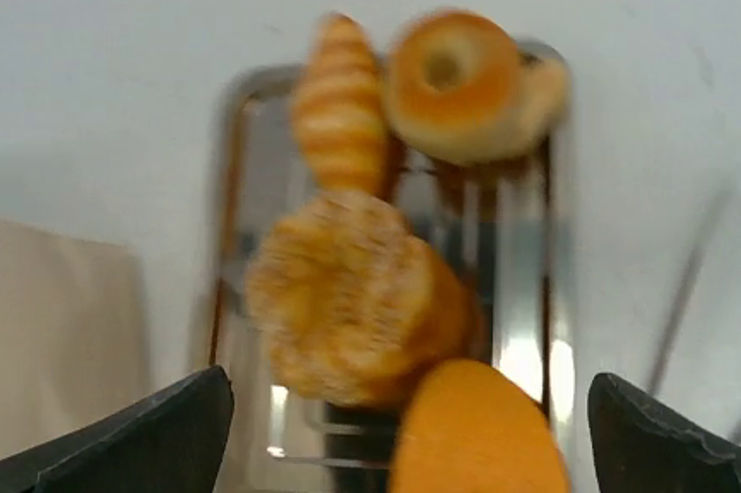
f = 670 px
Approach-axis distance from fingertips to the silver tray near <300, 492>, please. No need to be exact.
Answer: 10 centimeters
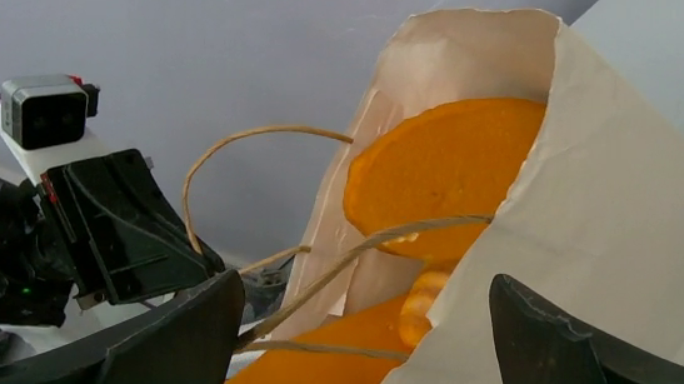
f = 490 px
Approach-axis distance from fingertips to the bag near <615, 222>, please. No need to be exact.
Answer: 6 centimeters
